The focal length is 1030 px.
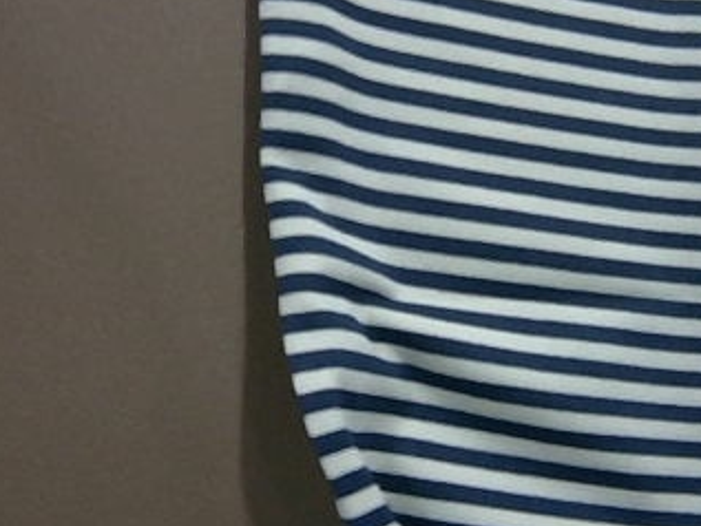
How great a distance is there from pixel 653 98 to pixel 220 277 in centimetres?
8.7

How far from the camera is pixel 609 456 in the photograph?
0.180 metres

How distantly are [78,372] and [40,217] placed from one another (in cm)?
2.5

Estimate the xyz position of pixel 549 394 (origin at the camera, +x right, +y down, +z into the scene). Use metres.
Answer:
(0.034, 0.023, 0.178)

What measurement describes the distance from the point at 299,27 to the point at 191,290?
48mm

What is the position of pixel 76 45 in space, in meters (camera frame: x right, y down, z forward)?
(-0.045, -0.036, 0.169)

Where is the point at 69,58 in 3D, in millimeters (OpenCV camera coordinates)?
(-46, -34, 168)

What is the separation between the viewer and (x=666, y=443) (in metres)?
0.183

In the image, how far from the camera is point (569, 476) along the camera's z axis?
17.8cm

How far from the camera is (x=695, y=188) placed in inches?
7.47

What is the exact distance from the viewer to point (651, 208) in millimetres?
188

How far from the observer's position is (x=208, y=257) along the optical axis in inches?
6.73

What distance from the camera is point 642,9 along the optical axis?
0.627ft

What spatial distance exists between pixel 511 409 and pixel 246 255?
2.06 inches

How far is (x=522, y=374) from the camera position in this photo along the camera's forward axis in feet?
0.582

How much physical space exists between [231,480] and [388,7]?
85 millimetres

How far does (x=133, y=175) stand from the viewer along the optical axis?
0.556 feet

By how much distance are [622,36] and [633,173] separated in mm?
26
